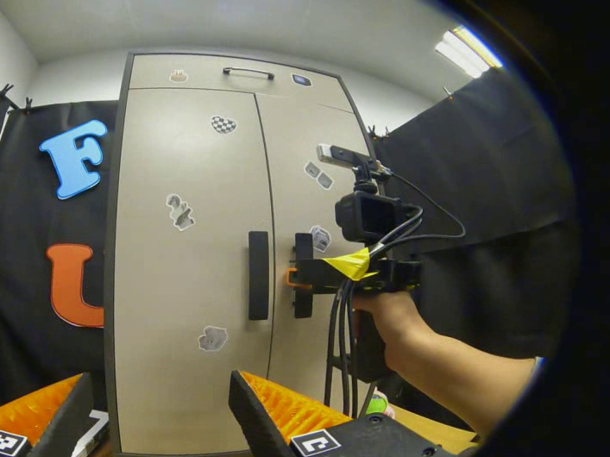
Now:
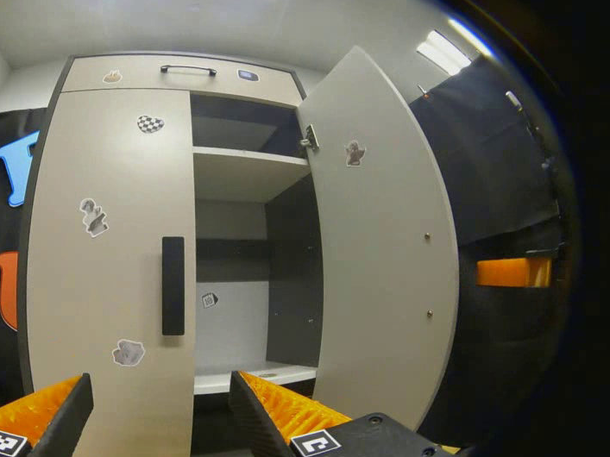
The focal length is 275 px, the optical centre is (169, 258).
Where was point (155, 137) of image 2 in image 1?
[230, 137]
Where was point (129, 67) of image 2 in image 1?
[193, 67]
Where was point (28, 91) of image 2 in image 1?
[62, 86]
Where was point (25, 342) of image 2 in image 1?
[111, 332]
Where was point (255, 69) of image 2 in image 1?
[306, 73]
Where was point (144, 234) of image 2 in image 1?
[229, 228]
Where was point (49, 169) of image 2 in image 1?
[130, 165]
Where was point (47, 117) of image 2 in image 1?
[116, 113]
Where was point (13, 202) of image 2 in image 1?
[62, 194]
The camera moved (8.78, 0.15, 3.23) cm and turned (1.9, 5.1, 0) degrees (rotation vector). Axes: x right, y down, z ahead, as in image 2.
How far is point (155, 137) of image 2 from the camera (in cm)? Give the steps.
Match in image 1: (230, 137)
Lens distortion: too large to triangulate
Depth ≈ 40.1 cm
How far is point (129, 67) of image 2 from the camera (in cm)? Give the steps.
Match in image 1: (193, 67)
Lens distortion: too large to triangulate
Depth ≈ 42.6 cm
